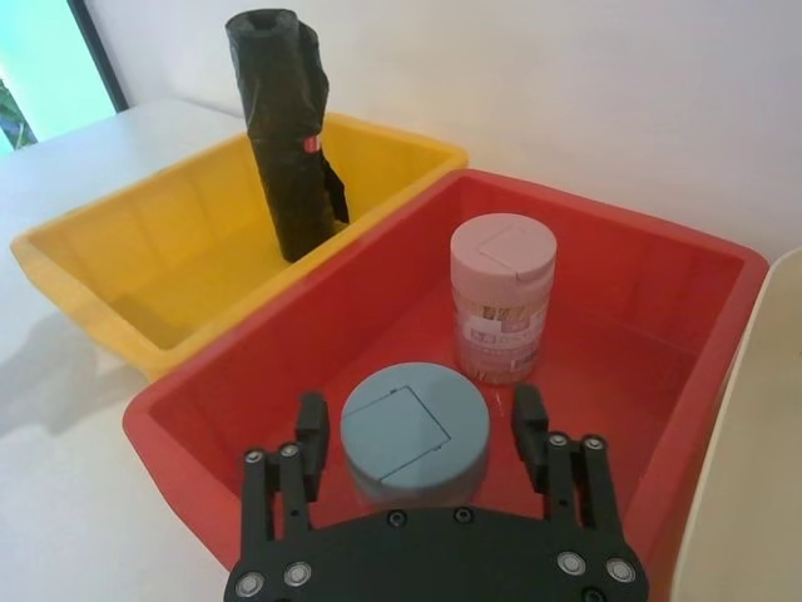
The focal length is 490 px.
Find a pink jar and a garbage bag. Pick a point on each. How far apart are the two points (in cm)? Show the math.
Pink jar: at (501, 295), depth ≈ 22.2 cm
Garbage bag: at (286, 139), depth ≈ 30.0 cm
Gap across the image ≈ 15.0 cm
Depth gap = 30.0 − 22.2 = 7.8 cm
Straight-line distance = √(gap across the image² + depth gap²) = √(15.0² + 7.8²) = 16.9 cm
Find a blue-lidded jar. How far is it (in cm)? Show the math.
Location: (414, 433)
Edge pixels: (341, 432), (489, 432)
Size in pixels = 489 − 341 = 148 px
Real size ≈ 4.7 cm
Depth = focal length × real size ÷ size in pixels = 490 × 4.7 ÷ 148 = 15.6 cm
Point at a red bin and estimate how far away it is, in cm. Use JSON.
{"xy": [627, 264], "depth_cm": 26.6}
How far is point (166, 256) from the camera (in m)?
0.363
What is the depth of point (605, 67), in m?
0.316
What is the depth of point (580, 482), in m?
0.142
